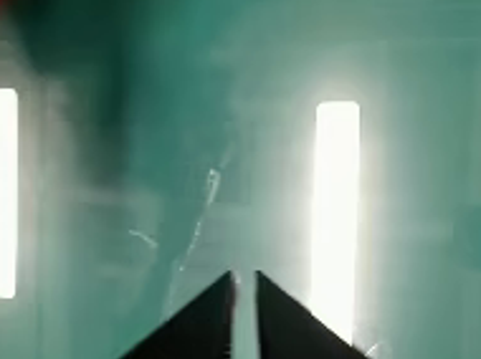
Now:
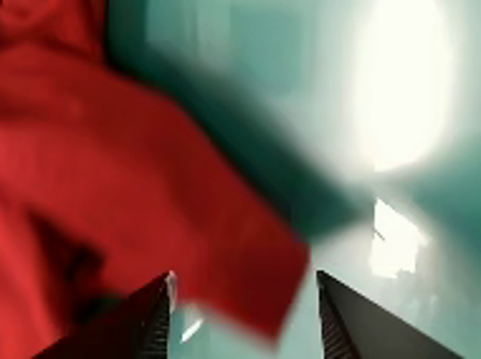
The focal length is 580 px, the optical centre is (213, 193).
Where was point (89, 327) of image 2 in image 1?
on the gripper
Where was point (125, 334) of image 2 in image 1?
on the gripper
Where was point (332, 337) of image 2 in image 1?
on the gripper
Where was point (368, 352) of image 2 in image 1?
on the gripper
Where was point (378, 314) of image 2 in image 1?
on the gripper
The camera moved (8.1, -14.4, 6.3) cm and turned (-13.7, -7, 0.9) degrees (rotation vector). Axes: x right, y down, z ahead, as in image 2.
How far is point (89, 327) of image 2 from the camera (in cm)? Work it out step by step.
In image 1: it moves with the camera, so can't triangulate
Depth ≈ 12.8 cm
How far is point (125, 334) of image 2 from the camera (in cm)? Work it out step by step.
In image 1: it moves with the camera, so can't triangulate
Depth ≈ 12.5 cm
